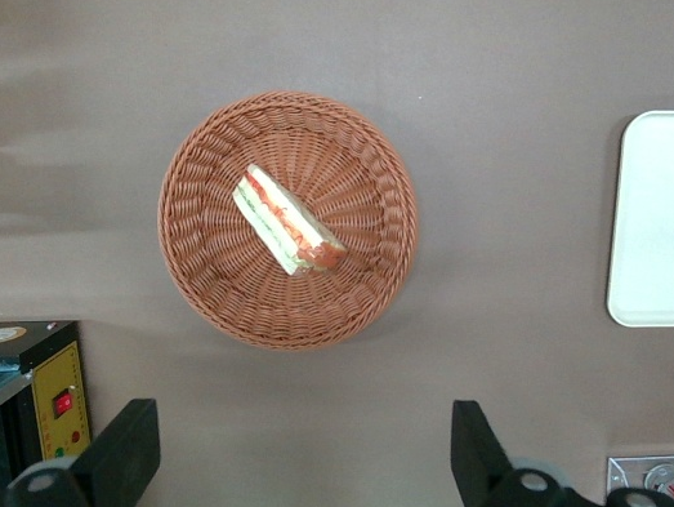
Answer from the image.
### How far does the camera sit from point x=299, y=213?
51.6 centimeters

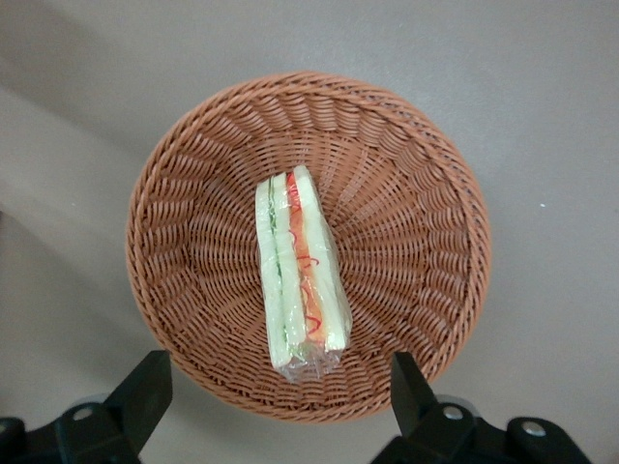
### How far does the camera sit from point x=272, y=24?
30.5 centimeters

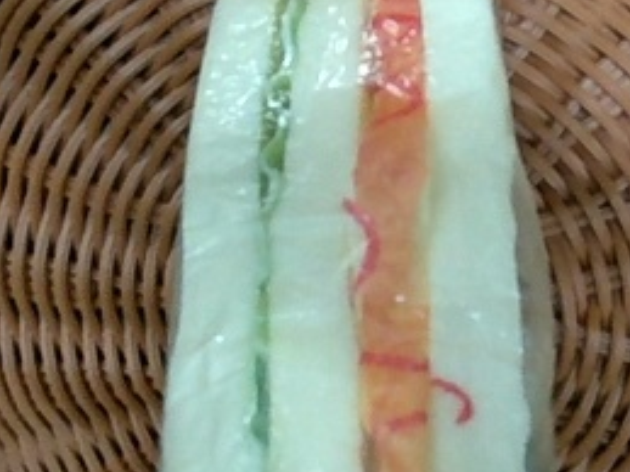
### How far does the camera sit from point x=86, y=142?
20.4 centimeters

